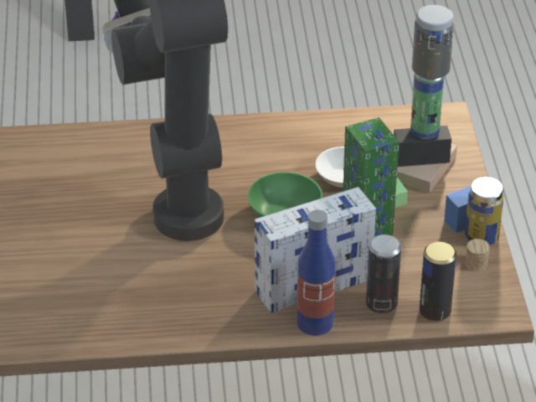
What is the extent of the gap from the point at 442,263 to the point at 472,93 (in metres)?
2.178

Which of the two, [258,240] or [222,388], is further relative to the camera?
[222,388]

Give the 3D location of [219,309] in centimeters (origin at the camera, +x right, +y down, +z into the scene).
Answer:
(-8.1, 18.0, 282.9)

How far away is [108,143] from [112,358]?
0.560 m

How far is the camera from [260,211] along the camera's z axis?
9.866 feet

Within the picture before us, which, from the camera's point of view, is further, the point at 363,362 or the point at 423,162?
the point at 363,362

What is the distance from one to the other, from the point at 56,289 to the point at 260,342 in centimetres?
36.5

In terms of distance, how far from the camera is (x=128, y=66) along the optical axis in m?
2.818

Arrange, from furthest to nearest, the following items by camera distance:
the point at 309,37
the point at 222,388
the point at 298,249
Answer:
the point at 309,37, the point at 222,388, the point at 298,249

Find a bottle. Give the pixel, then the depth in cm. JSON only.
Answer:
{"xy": [316, 279], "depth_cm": 270.1}

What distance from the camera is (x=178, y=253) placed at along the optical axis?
2936mm

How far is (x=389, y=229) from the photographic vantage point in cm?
295.7

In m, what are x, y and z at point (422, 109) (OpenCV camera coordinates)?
(0.272, -0.161, 3.002)

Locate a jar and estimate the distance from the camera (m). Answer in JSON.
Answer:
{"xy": [432, 42], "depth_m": 2.901}

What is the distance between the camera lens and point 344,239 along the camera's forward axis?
2.794m

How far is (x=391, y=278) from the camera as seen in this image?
276.8cm

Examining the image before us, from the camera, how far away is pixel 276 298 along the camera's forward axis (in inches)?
110.42

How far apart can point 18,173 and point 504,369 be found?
142.0 centimetres

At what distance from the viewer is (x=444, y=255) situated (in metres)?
2.730
